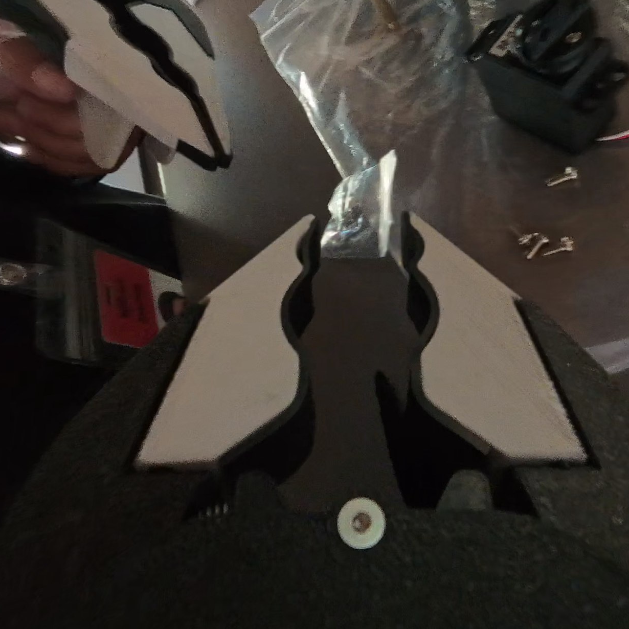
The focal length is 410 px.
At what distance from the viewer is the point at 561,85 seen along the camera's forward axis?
4.12 inches

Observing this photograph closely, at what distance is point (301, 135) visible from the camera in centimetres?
22.8

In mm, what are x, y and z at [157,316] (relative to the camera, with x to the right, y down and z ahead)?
(-82, -2, 236)

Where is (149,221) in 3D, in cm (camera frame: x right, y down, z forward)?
(-10.6, -6.4, 28.0)

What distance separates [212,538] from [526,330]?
0.066 m

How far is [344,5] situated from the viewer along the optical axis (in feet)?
0.741

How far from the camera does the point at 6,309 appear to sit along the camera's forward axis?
7.61 inches

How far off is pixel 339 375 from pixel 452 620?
0.136m

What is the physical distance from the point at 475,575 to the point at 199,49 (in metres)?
0.216

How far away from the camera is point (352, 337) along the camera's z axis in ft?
0.598

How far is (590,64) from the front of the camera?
0.100 meters

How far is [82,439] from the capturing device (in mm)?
74

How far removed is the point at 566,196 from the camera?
0.440 ft

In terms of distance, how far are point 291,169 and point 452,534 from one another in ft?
0.685

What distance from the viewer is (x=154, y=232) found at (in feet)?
0.913

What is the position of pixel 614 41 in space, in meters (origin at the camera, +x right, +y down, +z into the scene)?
(0.113, -0.104, 0.130)
